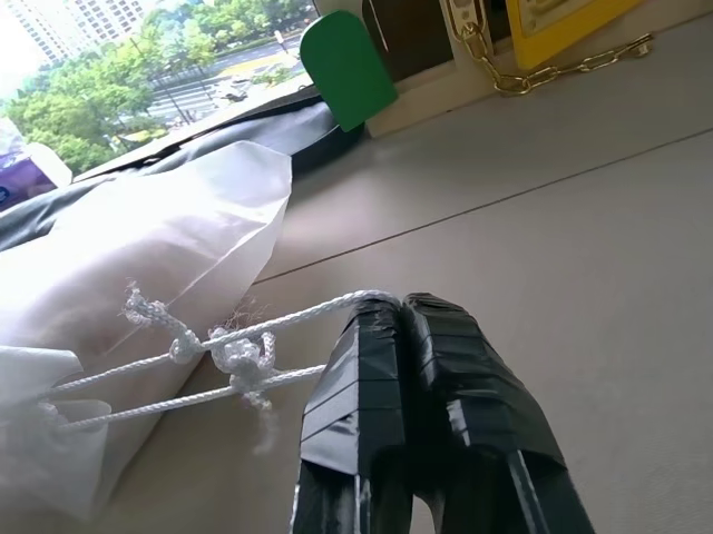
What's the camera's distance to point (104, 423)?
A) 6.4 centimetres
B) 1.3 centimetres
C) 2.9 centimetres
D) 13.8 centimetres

D

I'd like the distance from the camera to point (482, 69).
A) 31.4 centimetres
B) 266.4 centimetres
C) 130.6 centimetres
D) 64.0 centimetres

A

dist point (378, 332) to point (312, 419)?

2.0 centimetres

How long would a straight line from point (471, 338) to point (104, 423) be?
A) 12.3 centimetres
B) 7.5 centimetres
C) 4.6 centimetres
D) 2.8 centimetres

A

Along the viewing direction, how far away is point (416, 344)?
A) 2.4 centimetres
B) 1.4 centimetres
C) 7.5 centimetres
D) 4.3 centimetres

C

